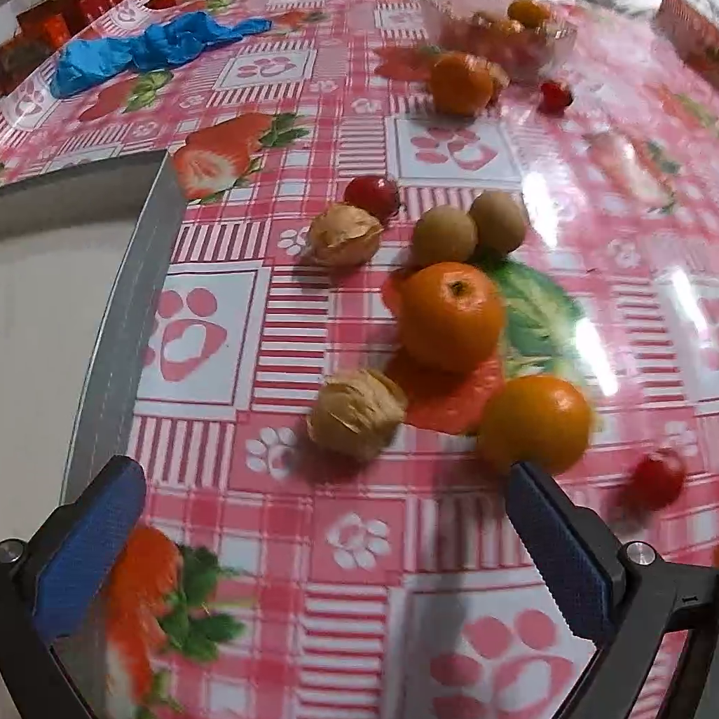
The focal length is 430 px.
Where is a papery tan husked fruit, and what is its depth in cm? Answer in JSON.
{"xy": [356, 413], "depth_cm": 12.2}
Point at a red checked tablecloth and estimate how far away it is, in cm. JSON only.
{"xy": [360, 557], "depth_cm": 12.1}
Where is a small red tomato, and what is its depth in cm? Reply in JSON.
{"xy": [657, 478], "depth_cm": 10.5}
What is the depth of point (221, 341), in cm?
16.7
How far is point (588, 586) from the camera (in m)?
0.061
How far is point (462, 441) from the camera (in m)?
0.137
